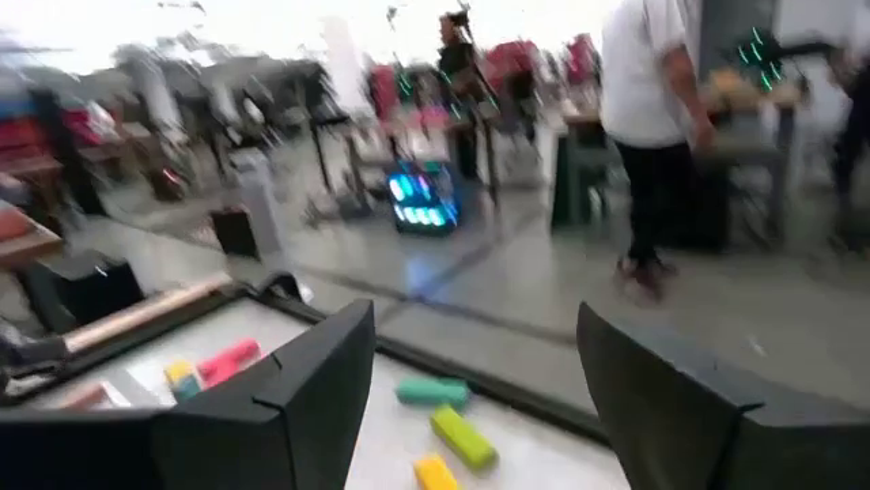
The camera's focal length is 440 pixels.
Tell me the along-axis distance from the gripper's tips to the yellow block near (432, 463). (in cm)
19.3 centimetres ahead.

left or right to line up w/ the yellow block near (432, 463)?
Confirmed: left.

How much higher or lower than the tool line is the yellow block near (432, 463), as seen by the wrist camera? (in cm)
Looks like 25.3 centimetres down.

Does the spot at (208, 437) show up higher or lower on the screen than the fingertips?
In the image, the spot at (208, 437) appears lower than the fingertips.

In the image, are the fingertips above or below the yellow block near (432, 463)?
In the image, the fingertips are above the yellow block near (432, 463).

